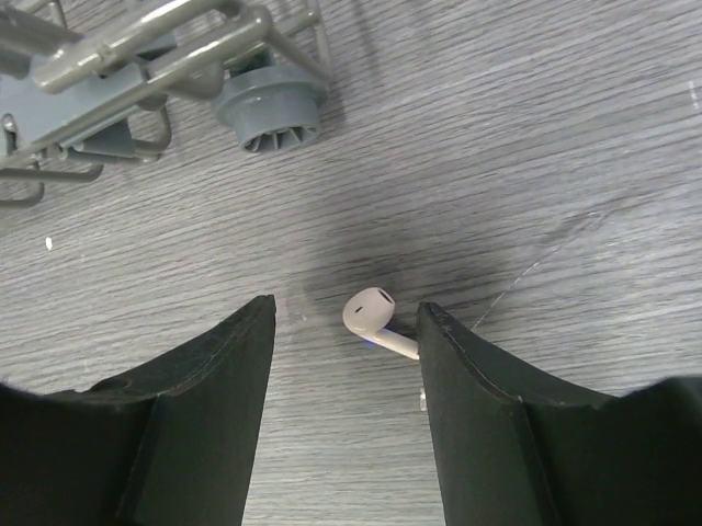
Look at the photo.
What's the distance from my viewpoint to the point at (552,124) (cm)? 13.2 centimeters.
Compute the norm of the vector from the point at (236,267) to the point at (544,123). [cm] 12.2 centimeters.
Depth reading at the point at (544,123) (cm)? 13.2 centimeters.
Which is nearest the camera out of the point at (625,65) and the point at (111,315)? The point at (625,65).
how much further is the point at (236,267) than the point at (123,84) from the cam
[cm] 9.8 centimeters.
